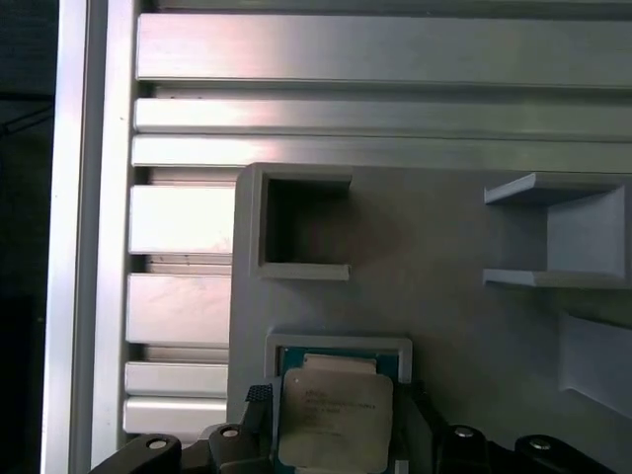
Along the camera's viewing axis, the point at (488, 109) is 17.7 centimetres out.
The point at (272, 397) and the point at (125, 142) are 12.9 centimetres apart.
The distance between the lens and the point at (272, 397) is 13.8 centimetres.
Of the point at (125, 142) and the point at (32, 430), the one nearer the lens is the point at (125, 142).
